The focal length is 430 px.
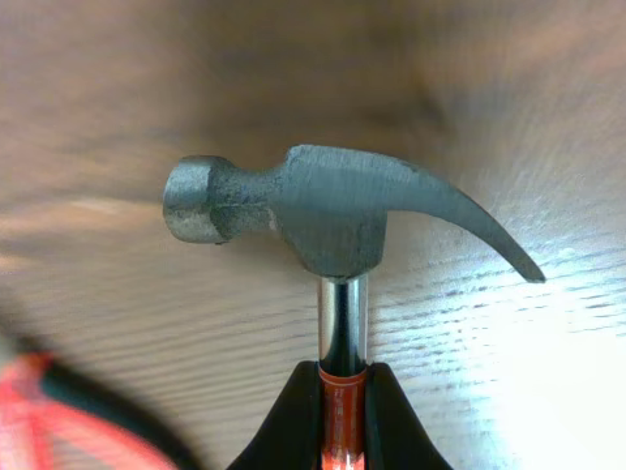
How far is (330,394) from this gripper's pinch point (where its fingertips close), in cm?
1.4

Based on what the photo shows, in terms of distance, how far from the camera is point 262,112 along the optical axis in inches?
4.61

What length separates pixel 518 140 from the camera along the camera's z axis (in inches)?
4.08

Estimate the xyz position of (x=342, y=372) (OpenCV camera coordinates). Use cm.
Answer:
(0.6, 2.7, 8.3)

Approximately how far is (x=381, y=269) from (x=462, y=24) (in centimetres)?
6.7

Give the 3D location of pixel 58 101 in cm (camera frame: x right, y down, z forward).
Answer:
(-7.4, -3.9, 13.0)

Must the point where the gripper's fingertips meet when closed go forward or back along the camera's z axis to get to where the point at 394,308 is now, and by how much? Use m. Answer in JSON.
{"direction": "forward", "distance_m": 0.030}

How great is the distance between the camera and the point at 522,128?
0.103m

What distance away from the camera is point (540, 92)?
99 mm

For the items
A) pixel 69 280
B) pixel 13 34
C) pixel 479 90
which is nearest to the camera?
pixel 479 90

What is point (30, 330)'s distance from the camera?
0.158 metres

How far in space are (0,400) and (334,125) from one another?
151mm

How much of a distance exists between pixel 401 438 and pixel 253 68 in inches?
3.76

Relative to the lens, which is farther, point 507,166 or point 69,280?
point 69,280

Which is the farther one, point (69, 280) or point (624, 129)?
point (69, 280)

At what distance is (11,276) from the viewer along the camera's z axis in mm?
153

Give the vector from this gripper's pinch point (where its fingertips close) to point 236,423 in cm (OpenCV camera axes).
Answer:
(-3.4, 3.2, 5.5)

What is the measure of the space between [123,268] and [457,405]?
0.115 meters

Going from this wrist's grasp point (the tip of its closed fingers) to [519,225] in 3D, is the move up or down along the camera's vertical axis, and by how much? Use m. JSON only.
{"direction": "up", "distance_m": 0.036}

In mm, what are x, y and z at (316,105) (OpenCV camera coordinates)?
(1, -35, 113)

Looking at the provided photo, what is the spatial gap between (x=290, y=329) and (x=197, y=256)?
0.037 metres

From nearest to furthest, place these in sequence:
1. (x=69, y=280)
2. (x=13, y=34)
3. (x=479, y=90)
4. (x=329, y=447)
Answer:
(x=329, y=447), (x=479, y=90), (x=13, y=34), (x=69, y=280)

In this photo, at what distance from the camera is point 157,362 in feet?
0.492

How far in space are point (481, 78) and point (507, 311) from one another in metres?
0.064

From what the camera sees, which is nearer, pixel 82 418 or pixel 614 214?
pixel 614 214

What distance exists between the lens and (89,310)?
0.491 ft

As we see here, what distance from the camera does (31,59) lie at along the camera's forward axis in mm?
128
